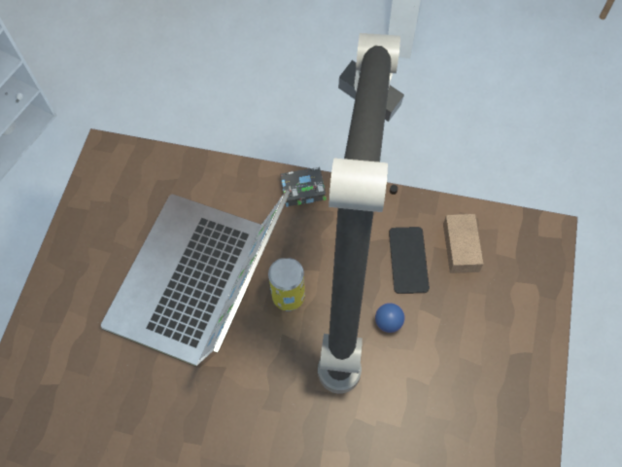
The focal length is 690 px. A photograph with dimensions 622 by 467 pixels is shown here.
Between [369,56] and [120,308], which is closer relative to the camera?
[369,56]

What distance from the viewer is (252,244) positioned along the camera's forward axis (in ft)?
4.681

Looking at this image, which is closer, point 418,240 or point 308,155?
point 418,240

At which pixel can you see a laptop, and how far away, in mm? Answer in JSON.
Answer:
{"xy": [189, 279], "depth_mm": 1406}

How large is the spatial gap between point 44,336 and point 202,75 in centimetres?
166.6

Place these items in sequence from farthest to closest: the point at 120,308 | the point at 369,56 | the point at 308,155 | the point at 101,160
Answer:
1. the point at 308,155
2. the point at 101,160
3. the point at 120,308
4. the point at 369,56

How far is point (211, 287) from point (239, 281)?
0.416ft

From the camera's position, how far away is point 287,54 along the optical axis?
111.82 inches

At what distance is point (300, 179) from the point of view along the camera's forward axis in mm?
1486

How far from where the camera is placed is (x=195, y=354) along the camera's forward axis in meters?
1.339

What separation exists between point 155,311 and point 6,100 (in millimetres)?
1570

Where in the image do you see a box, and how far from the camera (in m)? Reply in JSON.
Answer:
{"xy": [303, 186], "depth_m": 1.478}

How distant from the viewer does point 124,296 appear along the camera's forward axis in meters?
1.392

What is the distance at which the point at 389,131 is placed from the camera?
105.15 inches

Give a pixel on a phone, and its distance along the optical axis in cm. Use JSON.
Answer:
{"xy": [408, 260], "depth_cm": 142.4}

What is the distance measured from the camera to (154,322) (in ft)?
4.487

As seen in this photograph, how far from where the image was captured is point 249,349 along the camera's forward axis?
1.354 meters

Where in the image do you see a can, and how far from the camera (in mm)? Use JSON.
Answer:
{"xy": [287, 283], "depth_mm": 1283}

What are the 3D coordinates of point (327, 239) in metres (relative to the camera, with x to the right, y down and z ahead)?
(0.033, 0.013, 1.455)

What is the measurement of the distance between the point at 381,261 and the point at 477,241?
0.194m

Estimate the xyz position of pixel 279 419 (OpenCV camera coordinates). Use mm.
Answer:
(-59, 347, 1296)
